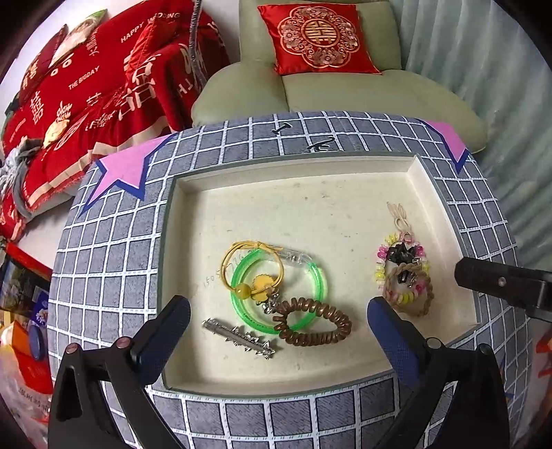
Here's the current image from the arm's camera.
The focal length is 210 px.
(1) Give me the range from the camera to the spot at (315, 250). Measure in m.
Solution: 0.190 m
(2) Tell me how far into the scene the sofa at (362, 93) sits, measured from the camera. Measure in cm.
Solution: 50.3 cm
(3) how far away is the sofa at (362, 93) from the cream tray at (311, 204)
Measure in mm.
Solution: 542 mm
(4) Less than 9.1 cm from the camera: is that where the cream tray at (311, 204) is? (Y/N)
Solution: N
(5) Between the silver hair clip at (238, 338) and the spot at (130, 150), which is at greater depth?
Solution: the spot at (130, 150)
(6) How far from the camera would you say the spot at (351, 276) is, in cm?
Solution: 17.8 cm
